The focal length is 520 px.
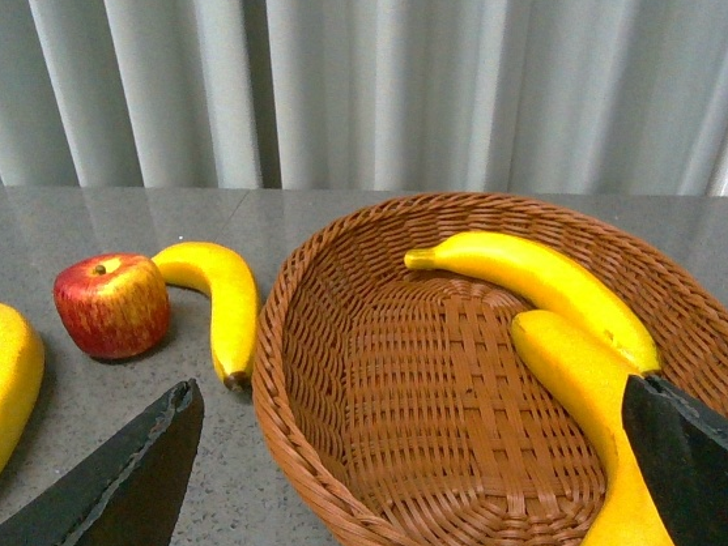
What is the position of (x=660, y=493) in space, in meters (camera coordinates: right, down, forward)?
(0.052, 0.039, 0.092)

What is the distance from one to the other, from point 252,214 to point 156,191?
0.496 ft

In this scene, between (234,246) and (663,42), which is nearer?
(234,246)

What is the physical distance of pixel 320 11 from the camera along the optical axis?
56.8 cm

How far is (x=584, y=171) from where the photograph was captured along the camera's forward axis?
0.634 meters

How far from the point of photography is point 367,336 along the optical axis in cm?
35.7

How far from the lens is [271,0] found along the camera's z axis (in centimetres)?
53.9

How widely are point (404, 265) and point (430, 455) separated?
0.593 feet

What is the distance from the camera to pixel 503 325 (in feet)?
1.216

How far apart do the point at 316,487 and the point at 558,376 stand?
0.157 m

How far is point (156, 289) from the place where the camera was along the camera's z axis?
354mm

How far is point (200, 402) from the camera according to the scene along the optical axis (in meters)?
0.099

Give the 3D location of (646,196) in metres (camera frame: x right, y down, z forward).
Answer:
(0.339, -0.092, 0.627)

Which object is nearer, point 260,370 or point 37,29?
point 260,370

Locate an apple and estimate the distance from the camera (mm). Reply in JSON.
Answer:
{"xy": [111, 306], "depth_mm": 327}

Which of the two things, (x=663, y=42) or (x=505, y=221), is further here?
(x=663, y=42)

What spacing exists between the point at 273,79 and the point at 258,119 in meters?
0.057

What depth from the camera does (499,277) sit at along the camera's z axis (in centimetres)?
39.4
